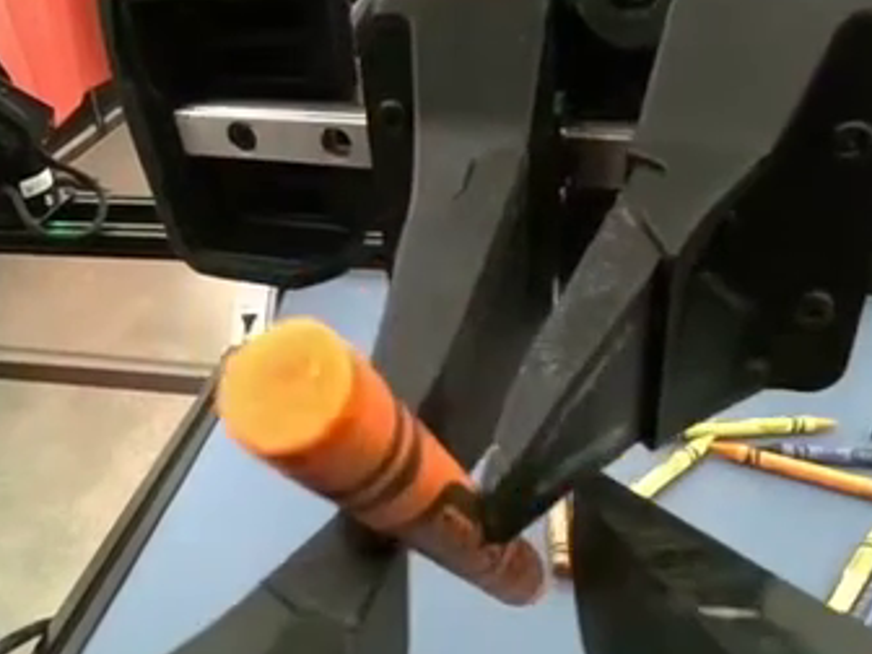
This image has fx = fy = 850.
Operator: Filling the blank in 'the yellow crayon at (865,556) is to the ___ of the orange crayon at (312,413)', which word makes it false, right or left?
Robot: left
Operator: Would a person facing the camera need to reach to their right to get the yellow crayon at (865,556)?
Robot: no
